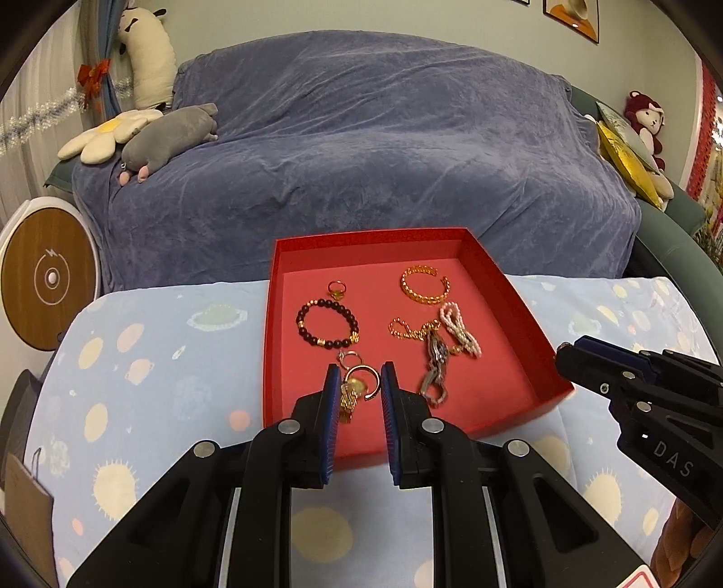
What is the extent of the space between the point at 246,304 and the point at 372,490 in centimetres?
23.3

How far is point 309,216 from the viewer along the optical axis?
2.359 ft

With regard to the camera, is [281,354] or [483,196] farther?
[483,196]

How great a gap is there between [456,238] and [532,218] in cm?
58.4

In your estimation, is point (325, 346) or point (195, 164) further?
point (195, 164)

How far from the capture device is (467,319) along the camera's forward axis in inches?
11.58

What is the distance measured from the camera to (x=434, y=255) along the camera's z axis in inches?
14.08

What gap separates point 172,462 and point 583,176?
1.34 meters

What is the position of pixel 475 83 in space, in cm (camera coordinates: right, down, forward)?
(48.2, -94.9, 85.5)

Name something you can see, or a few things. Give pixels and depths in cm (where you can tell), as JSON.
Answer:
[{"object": "gold chain", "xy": [409, 329]}, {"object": "gold watch", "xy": [350, 395], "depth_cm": 21.6}, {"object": "red tray", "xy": [533, 343], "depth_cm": 23.1}, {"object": "gold cuff", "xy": [424, 284], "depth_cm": 32.8}, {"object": "pearl strand", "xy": [461, 329]}, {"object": "silver watch", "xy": [434, 371], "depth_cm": 23.7}]

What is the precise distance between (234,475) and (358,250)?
296mm

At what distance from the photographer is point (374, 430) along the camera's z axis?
0.21 m

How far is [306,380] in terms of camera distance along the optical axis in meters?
0.24

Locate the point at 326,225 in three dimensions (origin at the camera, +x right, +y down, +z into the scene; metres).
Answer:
(-0.101, -0.215, 0.734)

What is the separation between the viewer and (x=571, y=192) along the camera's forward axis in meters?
0.69

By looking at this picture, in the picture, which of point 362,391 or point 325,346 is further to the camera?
point 325,346

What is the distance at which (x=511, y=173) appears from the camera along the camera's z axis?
27.65 inches

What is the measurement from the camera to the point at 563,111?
0.89 meters
